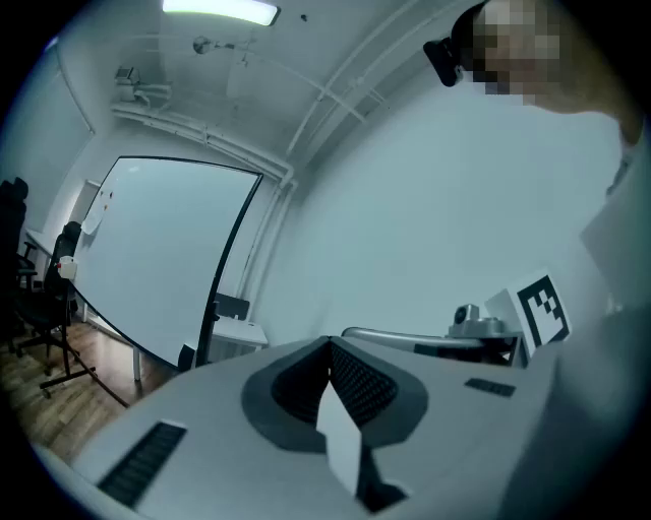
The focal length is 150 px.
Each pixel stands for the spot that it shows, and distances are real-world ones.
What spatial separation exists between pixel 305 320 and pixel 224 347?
1.425 meters

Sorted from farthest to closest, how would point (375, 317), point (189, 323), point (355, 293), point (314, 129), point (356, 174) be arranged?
point (314, 129) → point (356, 174) → point (355, 293) → point (375, 317) → point (189, 323)

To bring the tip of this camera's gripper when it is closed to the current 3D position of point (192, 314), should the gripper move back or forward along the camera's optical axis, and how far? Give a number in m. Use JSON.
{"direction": "forward", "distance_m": 0.326}

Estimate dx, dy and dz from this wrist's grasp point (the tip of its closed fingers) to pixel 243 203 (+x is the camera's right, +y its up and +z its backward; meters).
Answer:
(-0.340, 0.277, -0.440)

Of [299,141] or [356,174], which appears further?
[299,141]

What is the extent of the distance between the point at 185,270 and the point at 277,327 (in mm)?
1119

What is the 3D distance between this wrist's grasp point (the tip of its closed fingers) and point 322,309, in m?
0.881

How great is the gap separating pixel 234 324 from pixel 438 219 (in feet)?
6.357

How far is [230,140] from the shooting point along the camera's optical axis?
139.1 centimetres

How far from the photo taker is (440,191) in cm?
55.7

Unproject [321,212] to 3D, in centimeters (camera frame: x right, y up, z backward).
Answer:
(-4.7, 45.1, -144.2)

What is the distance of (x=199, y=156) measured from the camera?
4.823ft

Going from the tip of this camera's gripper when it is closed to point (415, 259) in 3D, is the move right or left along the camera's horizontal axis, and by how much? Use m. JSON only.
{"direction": "right", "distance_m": 0.357}

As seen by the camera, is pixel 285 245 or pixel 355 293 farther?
pixel 285 245

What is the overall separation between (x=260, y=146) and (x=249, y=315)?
7.606 ft

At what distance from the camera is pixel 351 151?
1.408 metres

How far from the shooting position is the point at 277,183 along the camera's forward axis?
6.563ft

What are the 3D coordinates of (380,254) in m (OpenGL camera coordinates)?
(0.269, 0.024, -0.738)

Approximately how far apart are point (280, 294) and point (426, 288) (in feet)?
4.593

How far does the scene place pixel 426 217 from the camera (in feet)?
1.934

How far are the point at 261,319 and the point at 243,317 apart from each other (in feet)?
0.762

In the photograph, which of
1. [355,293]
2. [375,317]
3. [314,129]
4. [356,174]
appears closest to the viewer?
[375,317]

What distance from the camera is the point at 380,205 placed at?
2.765ft

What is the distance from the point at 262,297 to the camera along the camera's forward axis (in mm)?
1851

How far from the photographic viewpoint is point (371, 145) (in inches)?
44.84

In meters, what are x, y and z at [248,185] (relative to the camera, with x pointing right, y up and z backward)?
(-0.327, 0.311, -0.566)

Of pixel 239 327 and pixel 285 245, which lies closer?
pixel 239 327
